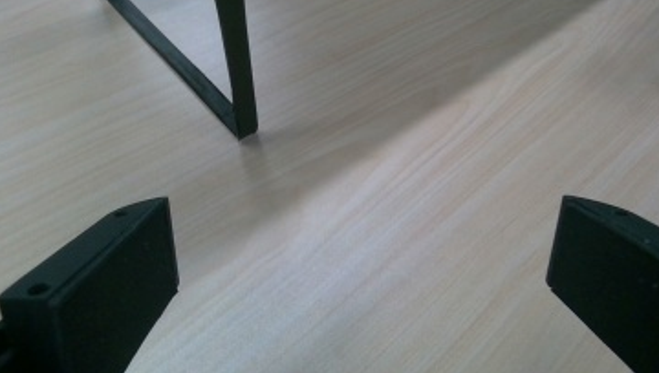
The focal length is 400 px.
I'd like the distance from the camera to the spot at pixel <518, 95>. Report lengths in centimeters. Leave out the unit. 25.9
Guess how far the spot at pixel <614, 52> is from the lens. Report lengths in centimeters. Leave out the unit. 29.4
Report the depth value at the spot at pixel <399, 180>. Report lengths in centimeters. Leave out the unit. 21.6
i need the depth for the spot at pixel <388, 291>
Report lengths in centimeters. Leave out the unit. 18.1
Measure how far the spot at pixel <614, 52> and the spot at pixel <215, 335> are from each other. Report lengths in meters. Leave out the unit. 0.331
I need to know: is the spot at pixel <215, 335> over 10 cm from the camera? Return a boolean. true
